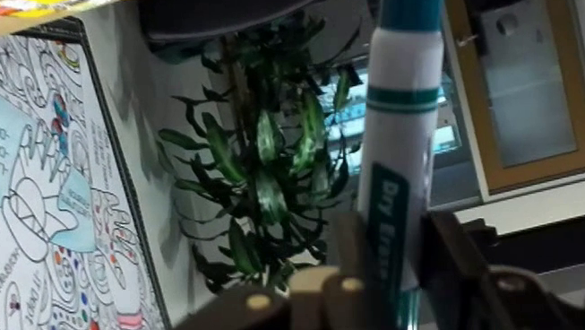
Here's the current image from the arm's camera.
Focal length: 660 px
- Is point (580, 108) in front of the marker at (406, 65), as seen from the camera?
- Nope.
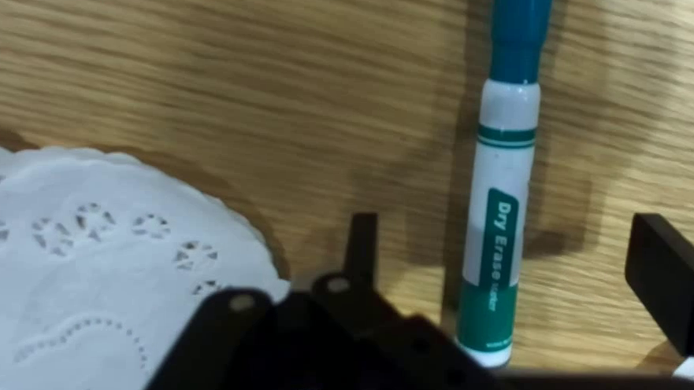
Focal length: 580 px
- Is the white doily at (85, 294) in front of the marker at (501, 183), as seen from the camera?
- Nope.
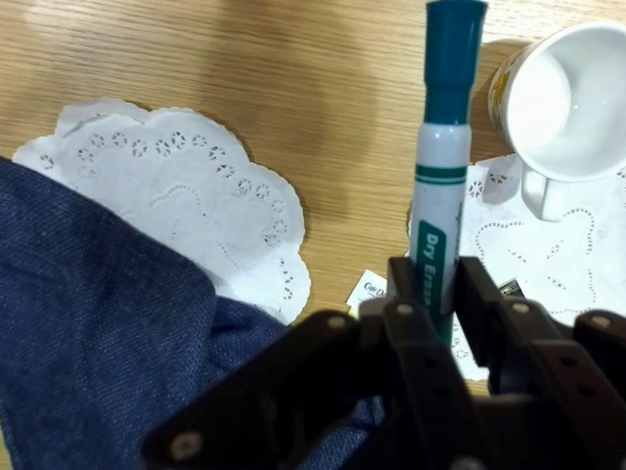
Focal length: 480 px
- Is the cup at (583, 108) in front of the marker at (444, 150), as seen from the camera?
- Nope.
